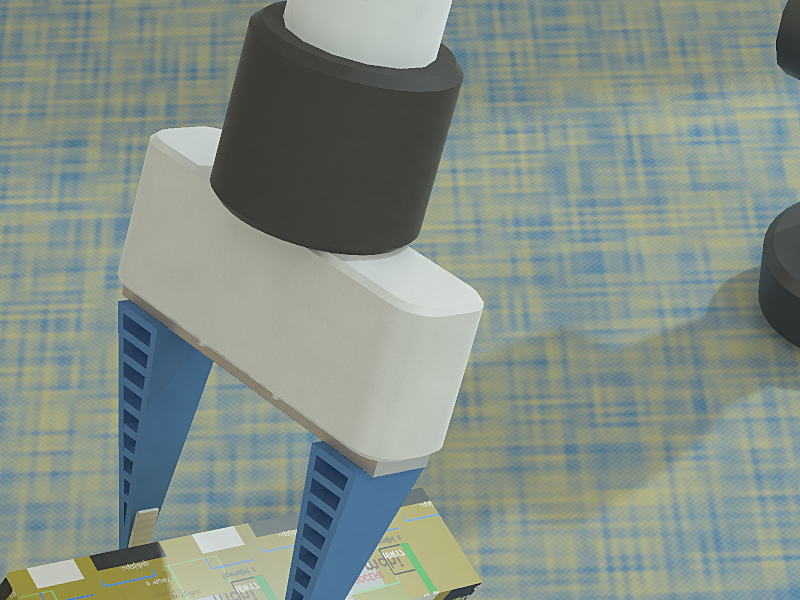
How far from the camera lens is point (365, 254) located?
787 mm

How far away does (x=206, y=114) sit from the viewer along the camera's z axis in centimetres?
130.2

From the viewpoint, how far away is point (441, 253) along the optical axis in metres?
1.231

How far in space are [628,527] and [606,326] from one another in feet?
0.377

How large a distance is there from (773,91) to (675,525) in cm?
27.9

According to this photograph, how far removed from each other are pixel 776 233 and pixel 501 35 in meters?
0.216

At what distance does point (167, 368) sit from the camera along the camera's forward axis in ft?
2.793

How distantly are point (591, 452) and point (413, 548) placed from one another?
26.9cm

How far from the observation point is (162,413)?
85.9 cm

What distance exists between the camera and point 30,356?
3.894 ft

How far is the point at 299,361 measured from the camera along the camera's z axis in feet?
2.604

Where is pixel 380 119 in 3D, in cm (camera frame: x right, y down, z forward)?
(-0.5, -4.9, 76.6)

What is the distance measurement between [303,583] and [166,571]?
4.1cm

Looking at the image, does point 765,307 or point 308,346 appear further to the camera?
point 765,307

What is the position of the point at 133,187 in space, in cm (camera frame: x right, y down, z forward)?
(-12.0, -5.1, 126.5)

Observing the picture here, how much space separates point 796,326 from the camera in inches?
46.23

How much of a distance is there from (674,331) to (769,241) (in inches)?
2.18

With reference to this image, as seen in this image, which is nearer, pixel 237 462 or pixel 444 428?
pixel 444 428

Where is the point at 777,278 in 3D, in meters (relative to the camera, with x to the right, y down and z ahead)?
(0.158, -0.009, 1.171)

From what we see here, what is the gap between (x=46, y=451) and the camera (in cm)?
114.6
